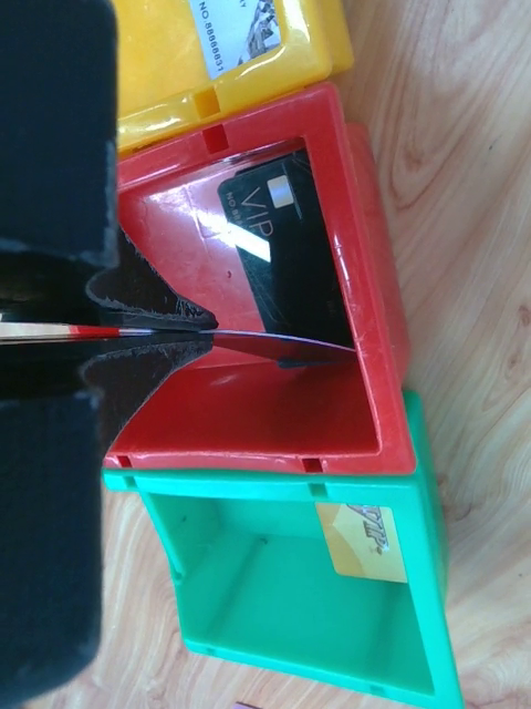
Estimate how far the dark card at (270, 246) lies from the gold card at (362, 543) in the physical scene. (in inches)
about 6.0 inches

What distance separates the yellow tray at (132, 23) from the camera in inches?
about 7.9 inches

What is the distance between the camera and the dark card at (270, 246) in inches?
about 7.7 inches

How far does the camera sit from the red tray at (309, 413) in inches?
about 7.5 inches

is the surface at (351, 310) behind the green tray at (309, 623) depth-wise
no

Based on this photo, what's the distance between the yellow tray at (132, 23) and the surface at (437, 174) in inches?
about 5.7 inches

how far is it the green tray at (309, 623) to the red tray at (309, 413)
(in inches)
about 4.9 inches

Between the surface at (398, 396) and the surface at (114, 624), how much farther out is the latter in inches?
about 12.3 inches

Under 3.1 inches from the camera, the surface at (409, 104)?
no

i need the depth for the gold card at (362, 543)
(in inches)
about 9.5 inches

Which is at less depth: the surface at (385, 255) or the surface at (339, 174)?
the surface at (339, 174)

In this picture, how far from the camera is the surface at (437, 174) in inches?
about 7.3 inches

